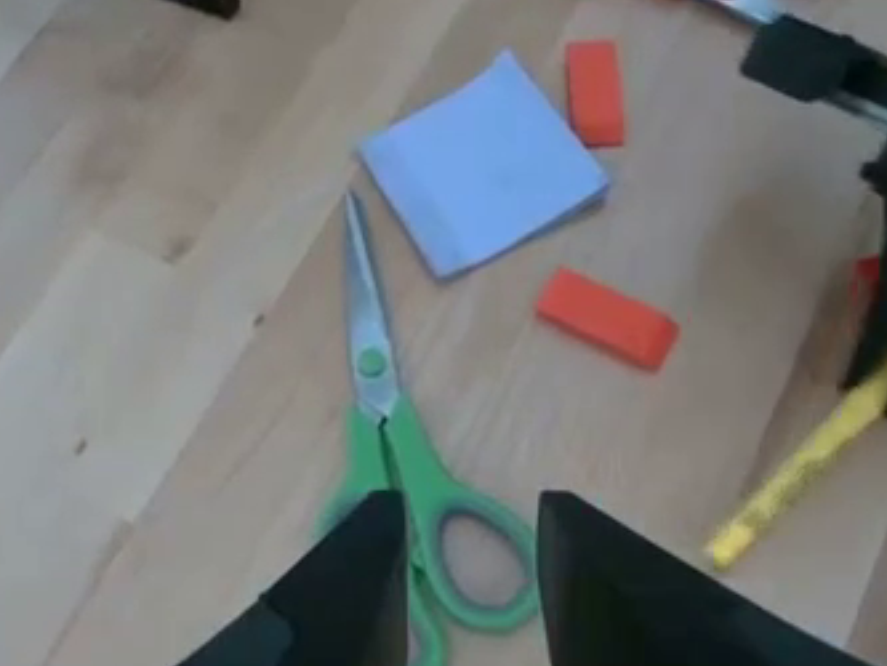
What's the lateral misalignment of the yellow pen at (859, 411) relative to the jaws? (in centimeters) Around 14.5 cm to the right.
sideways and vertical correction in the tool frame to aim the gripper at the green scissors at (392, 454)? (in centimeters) You'd move 1.2 cm to the left and 7.4 cm down.
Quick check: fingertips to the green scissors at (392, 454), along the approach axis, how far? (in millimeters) 186 mm forward.
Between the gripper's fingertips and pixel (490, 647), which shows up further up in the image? In the image, the gripper's fingertips appear further up.
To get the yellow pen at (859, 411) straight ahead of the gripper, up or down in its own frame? In the gripper's own frame, pointing straight at the yellow pen at (859, 411) requires the gripper to move down.
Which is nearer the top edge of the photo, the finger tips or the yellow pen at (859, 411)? The yellow pen at (859, 411) is closer to the top edge than the finger tips.
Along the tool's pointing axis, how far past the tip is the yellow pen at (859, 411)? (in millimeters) 172 mm or so.
